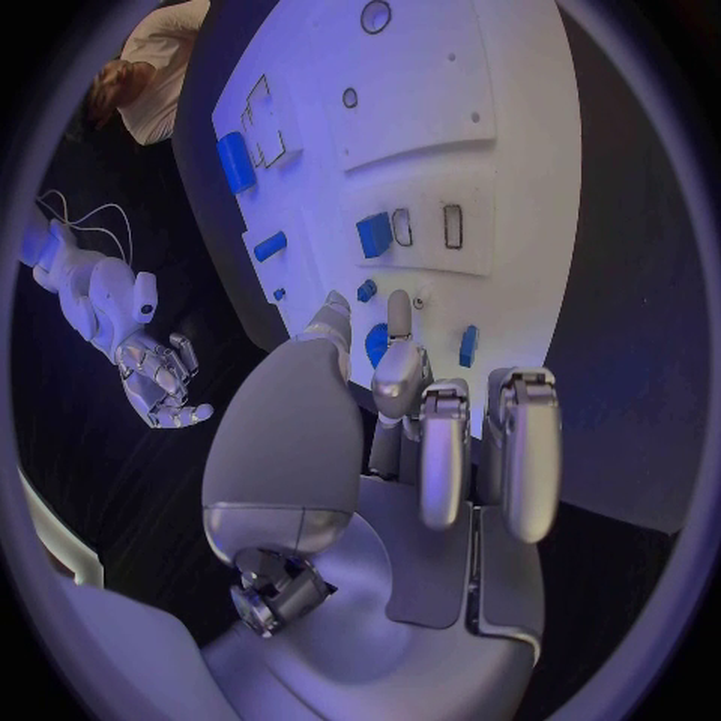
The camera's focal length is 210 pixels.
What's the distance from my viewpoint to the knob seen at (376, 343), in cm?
Roughly 20.6 centimetres.

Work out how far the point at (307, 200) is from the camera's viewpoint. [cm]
Roughly 16.5 centimetres.

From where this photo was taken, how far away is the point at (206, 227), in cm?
Roughly 30.9 centimetres.

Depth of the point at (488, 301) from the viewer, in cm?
Roughly 12.8 centimetres.

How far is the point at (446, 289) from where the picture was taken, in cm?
Roughly 14.4 centimetres.

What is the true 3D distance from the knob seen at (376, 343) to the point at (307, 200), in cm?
Roughly 13.1 centimetres.

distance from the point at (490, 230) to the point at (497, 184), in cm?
Roughly 2.4 centimetres.

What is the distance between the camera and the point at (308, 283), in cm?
Roughly 22.0 centimetres.

